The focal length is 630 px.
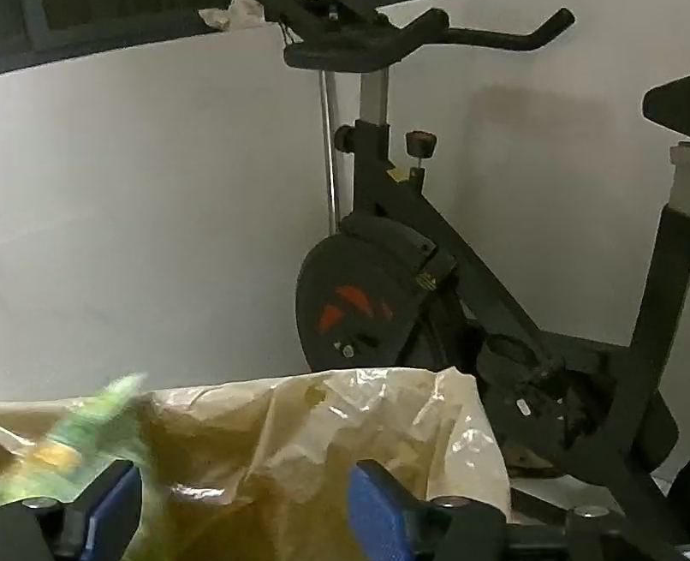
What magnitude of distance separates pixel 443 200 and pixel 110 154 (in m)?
0.75

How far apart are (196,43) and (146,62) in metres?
0.13

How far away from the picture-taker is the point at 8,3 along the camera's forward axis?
1203 millimetres

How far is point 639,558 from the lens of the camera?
0.08m

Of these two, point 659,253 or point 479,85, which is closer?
point 659,253

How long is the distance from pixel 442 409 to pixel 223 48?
129.6 cm

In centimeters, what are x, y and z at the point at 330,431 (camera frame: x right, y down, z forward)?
(-0.5, 6.6, 27.8)

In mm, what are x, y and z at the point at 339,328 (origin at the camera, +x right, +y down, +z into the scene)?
(-12, 107, 1440)

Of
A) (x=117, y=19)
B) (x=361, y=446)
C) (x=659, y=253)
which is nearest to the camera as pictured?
(x=361, y=446)

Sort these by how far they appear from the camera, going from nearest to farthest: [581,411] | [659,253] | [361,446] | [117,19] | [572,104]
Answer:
1. [361,446]
2. [659,253]
3. [581,411]
4. [572,104]
5. [117,19]

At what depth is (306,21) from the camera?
1162 millimetres

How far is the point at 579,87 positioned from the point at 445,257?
1.422ft

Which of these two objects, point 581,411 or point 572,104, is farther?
point 572,104

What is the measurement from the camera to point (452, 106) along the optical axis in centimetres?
139.7

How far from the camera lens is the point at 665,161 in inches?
42.39

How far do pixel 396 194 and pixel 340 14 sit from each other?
0.39 m

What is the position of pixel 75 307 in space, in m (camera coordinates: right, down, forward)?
(-0.531, 0.049, 1.190)

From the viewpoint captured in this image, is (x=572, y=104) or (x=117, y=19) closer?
(x=572, y=104)

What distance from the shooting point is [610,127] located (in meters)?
1.13

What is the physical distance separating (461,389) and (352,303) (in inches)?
45.19

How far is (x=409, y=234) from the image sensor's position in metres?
1.29

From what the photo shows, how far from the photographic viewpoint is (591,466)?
97.3cm

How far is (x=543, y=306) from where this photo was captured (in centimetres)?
135.7
